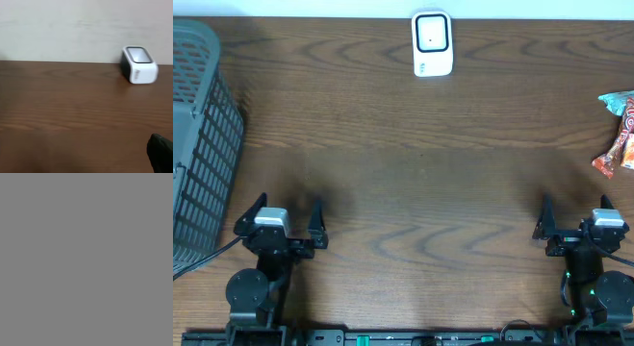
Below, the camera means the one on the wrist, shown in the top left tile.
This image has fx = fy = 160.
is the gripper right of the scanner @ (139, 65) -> no
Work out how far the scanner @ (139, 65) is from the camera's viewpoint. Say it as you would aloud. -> forty-six centimetres
